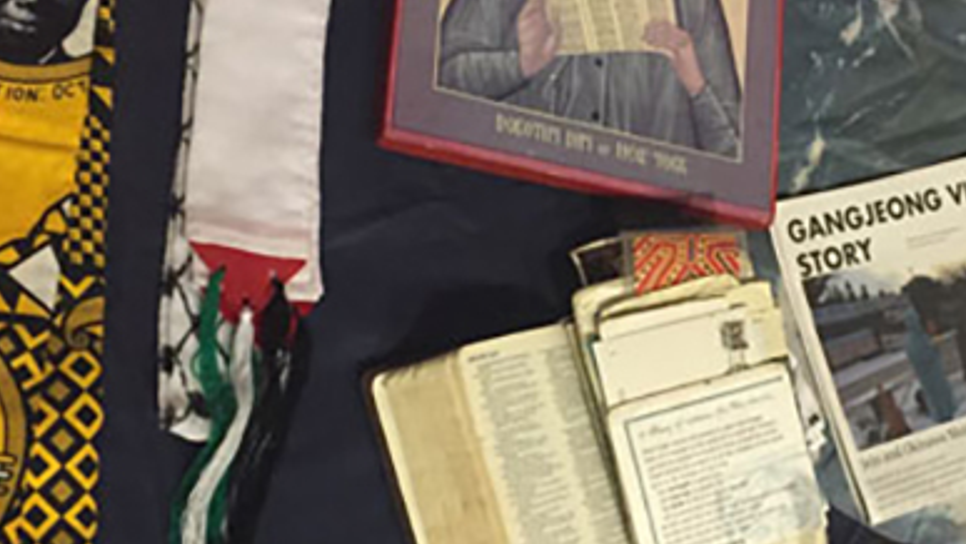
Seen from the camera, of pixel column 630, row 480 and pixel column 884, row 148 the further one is pixel column 884, row 148.
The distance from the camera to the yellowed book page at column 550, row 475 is 79 centimeters.
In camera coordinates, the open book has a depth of 81 centimeters.
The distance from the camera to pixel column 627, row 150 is 86 centimeters.
